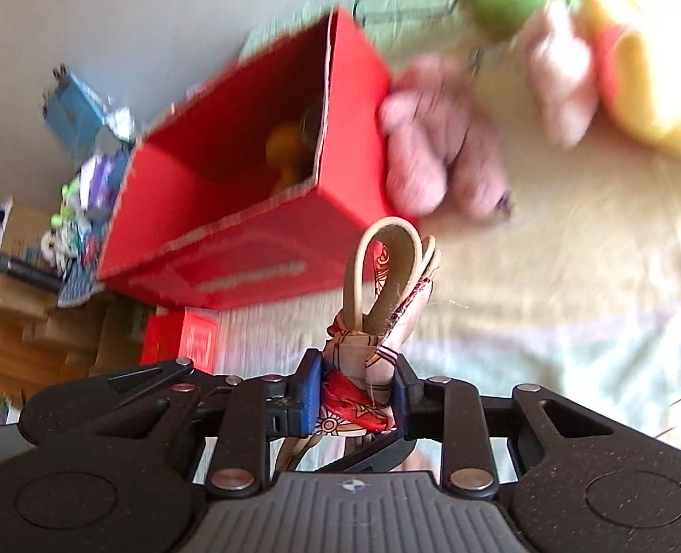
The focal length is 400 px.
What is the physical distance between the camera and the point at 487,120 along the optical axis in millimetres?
277

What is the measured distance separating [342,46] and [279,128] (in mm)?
137

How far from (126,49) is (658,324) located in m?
0.964

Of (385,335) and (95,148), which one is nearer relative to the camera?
(385,335)

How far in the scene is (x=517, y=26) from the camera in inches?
11.38

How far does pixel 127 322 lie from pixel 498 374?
133.1 cm

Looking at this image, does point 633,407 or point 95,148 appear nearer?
point 633,407

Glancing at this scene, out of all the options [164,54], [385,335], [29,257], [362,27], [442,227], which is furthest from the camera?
[29,257]

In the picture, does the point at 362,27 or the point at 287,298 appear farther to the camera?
the point at 362,27

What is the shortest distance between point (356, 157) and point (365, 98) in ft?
0.201

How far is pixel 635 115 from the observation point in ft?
0.582

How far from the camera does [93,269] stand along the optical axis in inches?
29.29

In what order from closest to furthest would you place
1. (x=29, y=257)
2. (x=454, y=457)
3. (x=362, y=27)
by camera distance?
(x=454, y=457), (x=362, y=27), (x=29, y=257)

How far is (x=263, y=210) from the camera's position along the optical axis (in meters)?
0.228

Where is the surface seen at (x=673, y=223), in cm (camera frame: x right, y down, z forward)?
(21.6, -3.2, 19.7)

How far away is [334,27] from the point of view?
260 millimetres

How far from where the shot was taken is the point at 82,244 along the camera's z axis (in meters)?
0.842

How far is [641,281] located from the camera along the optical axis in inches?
7.97

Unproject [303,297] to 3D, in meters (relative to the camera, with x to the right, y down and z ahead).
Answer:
(-0.033, 0.019, 0.366)

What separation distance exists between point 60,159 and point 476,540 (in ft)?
4.613

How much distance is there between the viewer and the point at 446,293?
0.283m

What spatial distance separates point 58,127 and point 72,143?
68 millimetres

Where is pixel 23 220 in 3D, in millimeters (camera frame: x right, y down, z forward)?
(-1009, -162, 993)
